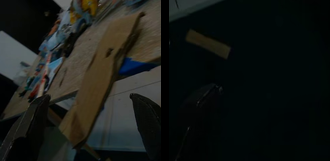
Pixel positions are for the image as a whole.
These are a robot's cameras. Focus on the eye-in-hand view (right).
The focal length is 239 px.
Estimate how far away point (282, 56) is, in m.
0.69
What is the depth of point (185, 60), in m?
0.73
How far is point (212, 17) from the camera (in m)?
0.71
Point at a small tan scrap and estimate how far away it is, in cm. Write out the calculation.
Location: (208, 44)
Opposite edges: (186, 33), (229, 53)
Span in the image = √((229 − 186)² + (53 − 33)²) = 47 px
Physical span ≈ 14.8 cm
Distance from the camera = focal length × physical span / span in the image = 239 × 14.8 / 47 = 75.3 cm
